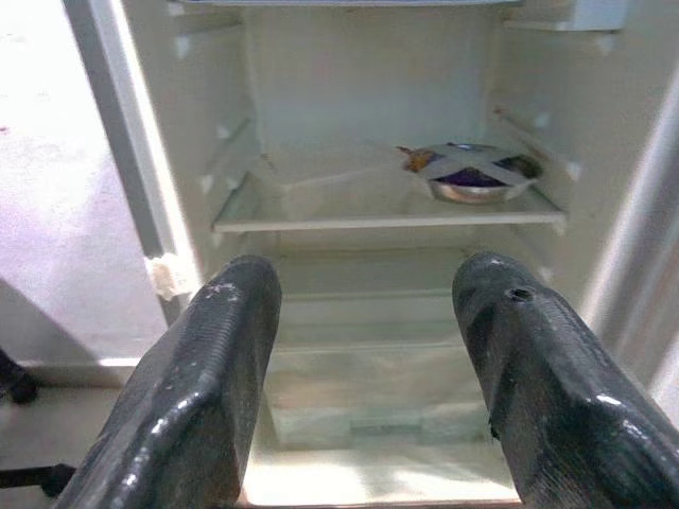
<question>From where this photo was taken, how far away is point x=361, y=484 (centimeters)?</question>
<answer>Point x=361, y=484 sits about 62.2 cm away.</answer>
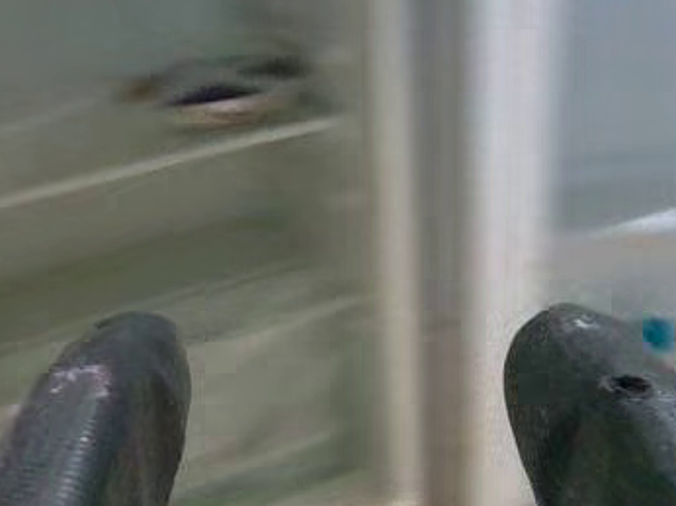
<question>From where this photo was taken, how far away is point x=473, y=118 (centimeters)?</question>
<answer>Point x=473, y=118 sits about 55.3 cm away.</answer>
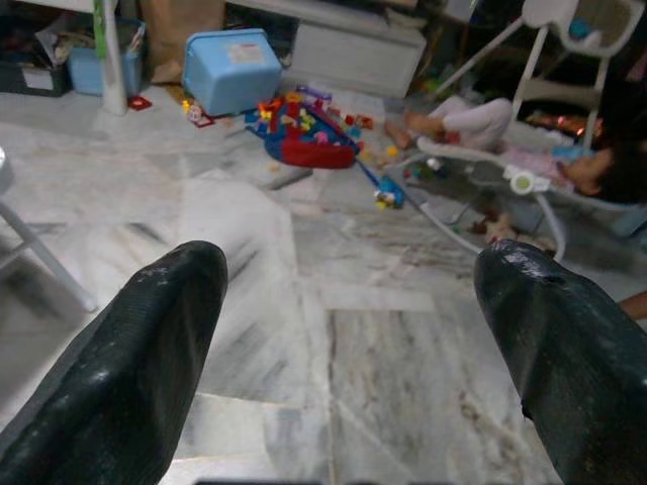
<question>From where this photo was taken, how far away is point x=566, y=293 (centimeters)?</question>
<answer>Point x=566, y=293 sits about 7.2 cm away.</answer>
